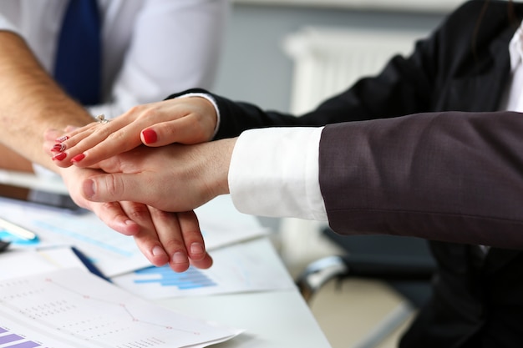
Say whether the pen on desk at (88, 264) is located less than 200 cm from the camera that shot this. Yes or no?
Yes.
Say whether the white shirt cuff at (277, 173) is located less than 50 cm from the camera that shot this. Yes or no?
No.
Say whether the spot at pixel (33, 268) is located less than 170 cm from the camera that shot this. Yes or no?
Yes.
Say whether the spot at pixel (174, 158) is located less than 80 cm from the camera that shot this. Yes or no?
No.
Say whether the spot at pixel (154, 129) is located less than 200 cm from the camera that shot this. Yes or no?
Yes.
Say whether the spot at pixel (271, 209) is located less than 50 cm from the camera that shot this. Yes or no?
No.
